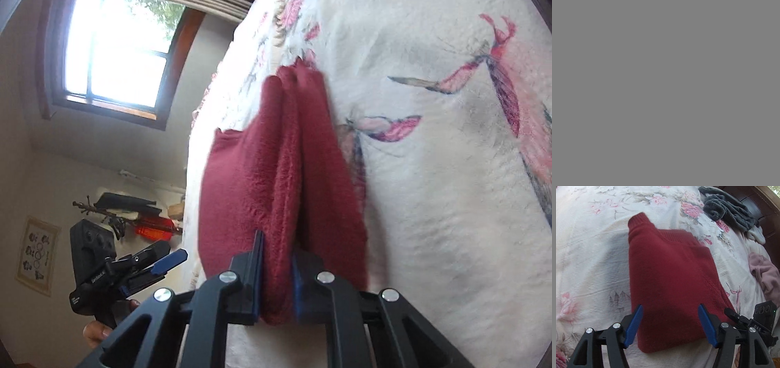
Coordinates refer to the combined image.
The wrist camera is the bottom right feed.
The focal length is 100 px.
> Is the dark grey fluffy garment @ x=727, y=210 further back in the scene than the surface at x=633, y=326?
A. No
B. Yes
B. Yes
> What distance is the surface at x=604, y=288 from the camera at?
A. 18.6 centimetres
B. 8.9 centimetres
A. 18.6 centimetres
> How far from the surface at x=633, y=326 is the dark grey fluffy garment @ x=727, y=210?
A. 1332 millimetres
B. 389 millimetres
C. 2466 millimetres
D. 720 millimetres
D. 720 millimetres
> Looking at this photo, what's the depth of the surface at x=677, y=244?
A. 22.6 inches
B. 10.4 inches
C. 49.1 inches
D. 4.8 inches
B. 10.4 inches
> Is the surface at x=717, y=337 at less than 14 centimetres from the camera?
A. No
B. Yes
B. Yes
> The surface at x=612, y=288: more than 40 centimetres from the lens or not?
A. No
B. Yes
A. No
